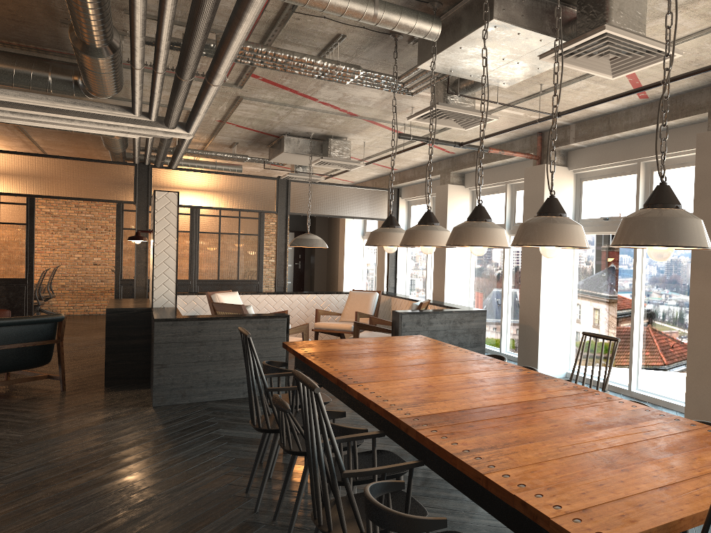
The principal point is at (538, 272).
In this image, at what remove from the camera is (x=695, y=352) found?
5.15 m

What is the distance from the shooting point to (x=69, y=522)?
10.2ft

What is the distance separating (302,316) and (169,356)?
3967mm

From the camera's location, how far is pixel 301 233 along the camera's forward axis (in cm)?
1695

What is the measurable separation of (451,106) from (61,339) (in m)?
4.72

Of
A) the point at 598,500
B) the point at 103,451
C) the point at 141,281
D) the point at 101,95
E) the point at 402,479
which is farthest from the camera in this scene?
the point at 141,281

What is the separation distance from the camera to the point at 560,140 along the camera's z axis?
23.0 ft

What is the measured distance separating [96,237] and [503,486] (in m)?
14.0

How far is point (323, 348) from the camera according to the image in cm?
427

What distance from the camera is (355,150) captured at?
29.6ft

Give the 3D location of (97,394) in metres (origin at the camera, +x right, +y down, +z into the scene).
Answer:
(-4.40, 1.22, 5.77)

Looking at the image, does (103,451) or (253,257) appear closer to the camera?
(103,451)

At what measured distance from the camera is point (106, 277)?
12.3 metres

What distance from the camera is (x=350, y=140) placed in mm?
8239

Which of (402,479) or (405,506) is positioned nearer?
(405,506)

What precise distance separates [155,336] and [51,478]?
74.7 inches

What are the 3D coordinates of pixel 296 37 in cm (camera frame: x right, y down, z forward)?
(-182, -176, 432)

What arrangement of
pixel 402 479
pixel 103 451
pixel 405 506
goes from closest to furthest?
pixel 405 506 < pixel 402 479 < pixel 103 451

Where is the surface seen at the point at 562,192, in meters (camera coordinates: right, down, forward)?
(0.30, -1.00, 7.26)

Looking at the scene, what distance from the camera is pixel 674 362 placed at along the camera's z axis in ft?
19.8

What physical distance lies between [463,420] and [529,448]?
0.45 metres

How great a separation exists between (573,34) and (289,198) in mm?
7718

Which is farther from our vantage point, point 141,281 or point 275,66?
point 141,281
